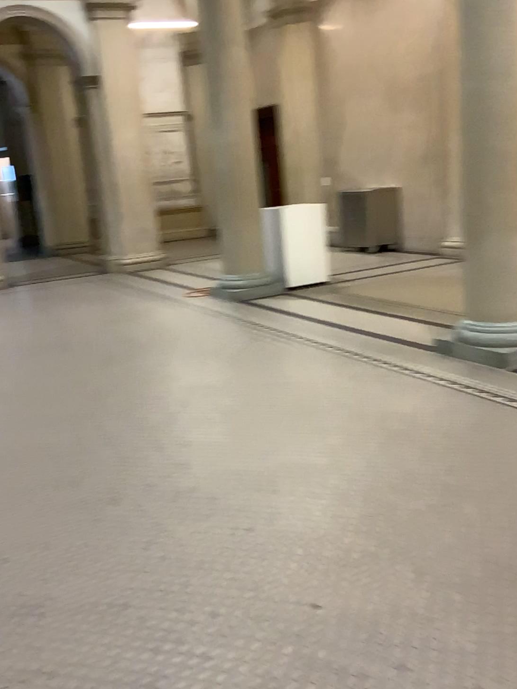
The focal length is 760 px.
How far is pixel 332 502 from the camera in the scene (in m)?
3.38

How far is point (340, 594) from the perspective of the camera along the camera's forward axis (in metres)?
2.66

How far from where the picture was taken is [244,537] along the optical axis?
3121 mm

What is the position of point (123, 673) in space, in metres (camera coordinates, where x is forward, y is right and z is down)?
(2.33, -0.42, 1.01)

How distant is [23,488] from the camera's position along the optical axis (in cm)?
384

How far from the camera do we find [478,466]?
143 inches

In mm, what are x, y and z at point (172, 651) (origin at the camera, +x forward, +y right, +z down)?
(2411, -273, 980)

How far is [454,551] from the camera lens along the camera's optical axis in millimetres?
2875

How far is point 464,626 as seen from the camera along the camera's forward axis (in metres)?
2.42

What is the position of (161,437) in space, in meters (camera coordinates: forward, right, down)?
(4.40, -0.56, 0.55)

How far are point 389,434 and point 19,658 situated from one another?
232 cm

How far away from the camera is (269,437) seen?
168 inches

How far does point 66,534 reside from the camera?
3281 millimetres
